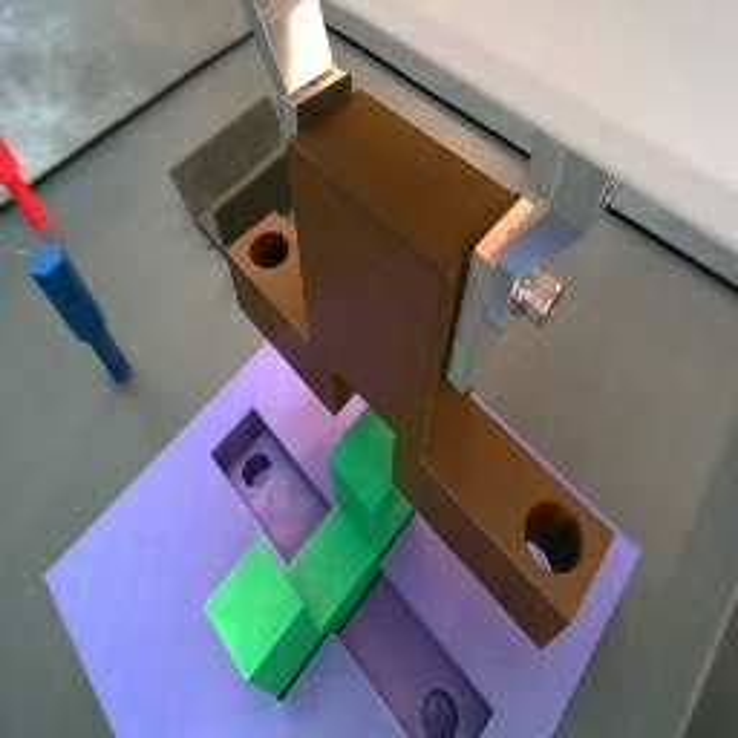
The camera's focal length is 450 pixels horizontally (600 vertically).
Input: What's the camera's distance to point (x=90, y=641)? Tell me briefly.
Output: 232 millimetres from the camera.
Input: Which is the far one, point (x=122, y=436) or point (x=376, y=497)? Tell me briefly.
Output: My answer is point (x=122, y=436).
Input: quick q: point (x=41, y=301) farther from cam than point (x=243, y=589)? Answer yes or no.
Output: Yes.
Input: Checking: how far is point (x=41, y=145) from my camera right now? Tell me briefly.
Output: It's about 479 millimetres away.
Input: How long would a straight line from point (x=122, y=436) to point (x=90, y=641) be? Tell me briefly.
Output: It's about 139 millimetres.
